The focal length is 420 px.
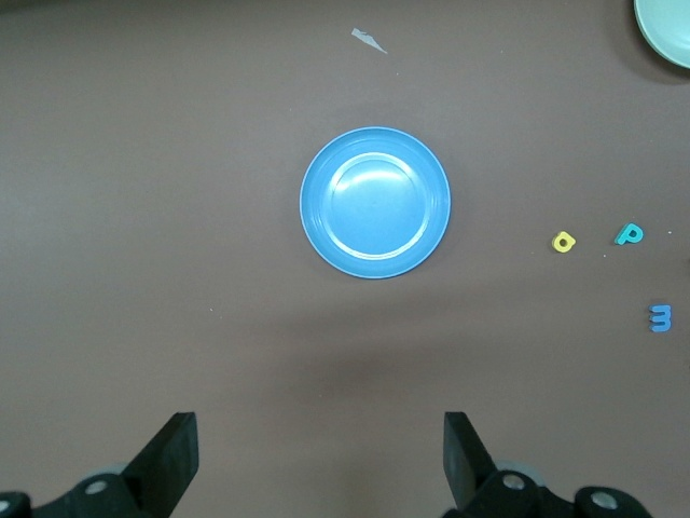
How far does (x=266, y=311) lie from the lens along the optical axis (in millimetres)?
598

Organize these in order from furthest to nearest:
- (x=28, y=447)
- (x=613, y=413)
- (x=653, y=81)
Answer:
(x=28, y=447) → (x=613, y=413) → (x=653, y=81)

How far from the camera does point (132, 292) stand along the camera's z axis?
606mm

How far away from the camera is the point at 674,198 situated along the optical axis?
54.9cm

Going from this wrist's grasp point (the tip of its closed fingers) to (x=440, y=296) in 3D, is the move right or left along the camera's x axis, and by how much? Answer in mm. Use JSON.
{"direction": "right", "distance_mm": 138}

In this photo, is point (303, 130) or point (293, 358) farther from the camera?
point (293, 358)

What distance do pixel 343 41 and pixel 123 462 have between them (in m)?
0.695

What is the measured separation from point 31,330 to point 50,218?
174 millimetres

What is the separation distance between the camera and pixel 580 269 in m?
0.567

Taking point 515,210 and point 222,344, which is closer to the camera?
point 515,210

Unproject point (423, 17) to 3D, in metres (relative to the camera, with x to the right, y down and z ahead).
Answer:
(0.097, -0.319, 0.538)

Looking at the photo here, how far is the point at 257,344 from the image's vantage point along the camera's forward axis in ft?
1.985

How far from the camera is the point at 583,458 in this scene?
59.8cm

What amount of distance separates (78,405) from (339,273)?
1.479ft

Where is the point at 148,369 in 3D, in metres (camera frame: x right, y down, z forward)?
(-0.298, 0.158, 0.619)

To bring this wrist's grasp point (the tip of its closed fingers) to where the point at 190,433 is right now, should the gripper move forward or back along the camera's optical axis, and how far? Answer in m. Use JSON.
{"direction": "back", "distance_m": 0.018}

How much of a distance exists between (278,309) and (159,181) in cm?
24.5

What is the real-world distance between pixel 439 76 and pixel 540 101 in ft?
0.449

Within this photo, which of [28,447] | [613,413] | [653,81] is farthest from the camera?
[28,447]

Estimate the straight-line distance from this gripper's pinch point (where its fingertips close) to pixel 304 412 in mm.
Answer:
479

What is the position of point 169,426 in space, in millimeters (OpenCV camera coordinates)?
(-58, 53, 136)

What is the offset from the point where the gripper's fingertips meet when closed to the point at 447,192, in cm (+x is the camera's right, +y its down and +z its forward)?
(13.9, -15.4, 37.4)

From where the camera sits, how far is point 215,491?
0.639 m

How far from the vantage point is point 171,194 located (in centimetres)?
58.5

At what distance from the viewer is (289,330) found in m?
0.600

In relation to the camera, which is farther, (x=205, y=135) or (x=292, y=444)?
(x=292, y=444)

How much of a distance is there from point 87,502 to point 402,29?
1.925 feet
